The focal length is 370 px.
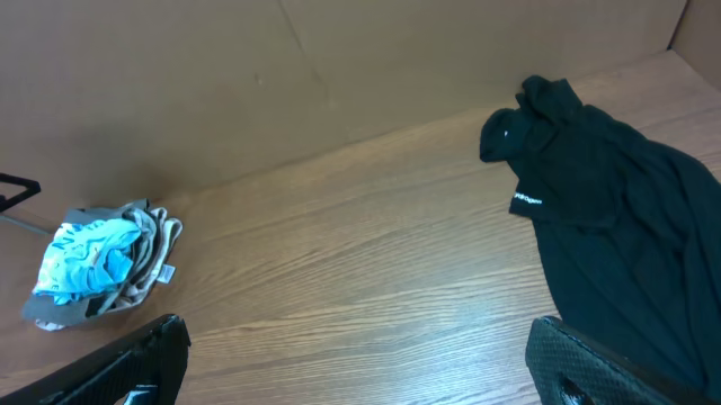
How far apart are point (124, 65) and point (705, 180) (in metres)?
0.933

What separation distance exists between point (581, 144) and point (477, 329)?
0.365m

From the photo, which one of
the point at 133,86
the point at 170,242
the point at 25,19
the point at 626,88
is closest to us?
the point at 25,19

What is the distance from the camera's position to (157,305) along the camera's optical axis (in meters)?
0.759

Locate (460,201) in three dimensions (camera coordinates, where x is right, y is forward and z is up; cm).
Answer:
(19.0, 67.4, -0.2)

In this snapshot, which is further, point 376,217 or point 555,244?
point 376,217

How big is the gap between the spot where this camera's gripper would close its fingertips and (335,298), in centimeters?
56.6

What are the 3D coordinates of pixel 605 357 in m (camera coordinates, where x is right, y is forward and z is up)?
(0.047, 0.069, -0.030)

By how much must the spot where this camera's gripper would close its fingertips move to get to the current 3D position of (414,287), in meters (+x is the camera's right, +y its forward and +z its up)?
(0.095, 0.515, -0.109)

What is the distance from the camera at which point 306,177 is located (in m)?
0.832

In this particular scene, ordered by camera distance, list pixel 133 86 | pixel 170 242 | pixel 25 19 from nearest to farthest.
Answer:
pixel 25 19
pixel 133 86
pixel 170 242

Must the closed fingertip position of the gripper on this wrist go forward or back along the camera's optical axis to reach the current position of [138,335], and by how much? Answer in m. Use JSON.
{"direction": "back", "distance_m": 0.018}

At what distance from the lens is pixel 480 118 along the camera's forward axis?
769 millimetres

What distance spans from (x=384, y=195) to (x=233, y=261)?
13.47 inches

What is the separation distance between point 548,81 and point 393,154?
1.079 ft

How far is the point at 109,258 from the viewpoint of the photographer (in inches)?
28.04

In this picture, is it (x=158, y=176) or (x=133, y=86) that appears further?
(x=158, y=176)

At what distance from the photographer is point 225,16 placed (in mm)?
571

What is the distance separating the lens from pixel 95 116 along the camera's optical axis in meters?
0.698

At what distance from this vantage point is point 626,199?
559 mm

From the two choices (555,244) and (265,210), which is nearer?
(555,244)

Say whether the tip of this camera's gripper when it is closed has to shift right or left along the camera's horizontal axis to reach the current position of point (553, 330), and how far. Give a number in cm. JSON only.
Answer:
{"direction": "right", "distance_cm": 4.6}

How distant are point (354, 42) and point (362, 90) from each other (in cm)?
10.7

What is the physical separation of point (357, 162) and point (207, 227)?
0.376m

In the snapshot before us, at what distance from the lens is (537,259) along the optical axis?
57.3cm

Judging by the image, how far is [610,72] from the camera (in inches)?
28.88

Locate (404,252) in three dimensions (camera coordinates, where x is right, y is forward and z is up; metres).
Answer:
(0.085, 0.651, -0.092)
